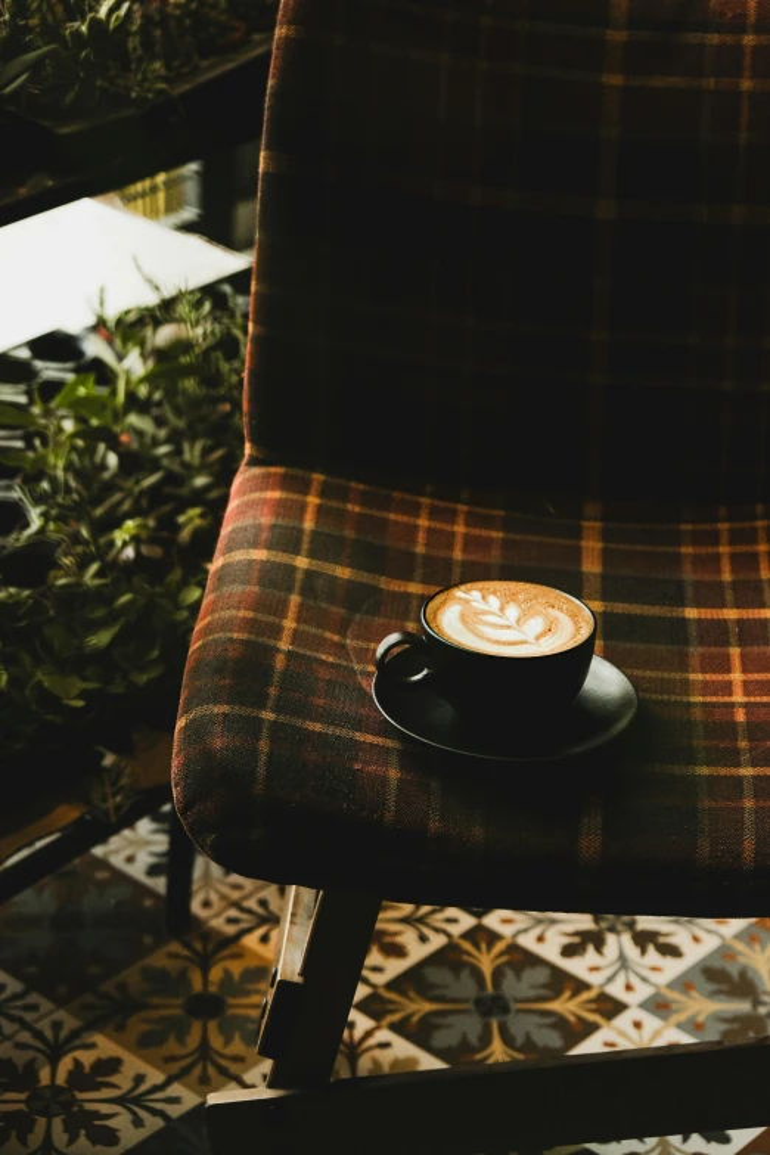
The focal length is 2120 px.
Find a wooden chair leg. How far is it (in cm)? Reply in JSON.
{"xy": [313, 983], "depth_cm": 128.5}
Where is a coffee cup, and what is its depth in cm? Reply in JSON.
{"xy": [499, 649], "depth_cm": 123.3}
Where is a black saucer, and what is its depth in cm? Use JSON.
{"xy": [505, 741], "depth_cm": 122.9}
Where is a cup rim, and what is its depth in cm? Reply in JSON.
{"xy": [508, 655], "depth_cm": 121.1}
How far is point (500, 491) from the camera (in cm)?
152.8
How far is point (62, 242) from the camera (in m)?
1.608
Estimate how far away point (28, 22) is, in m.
1.477
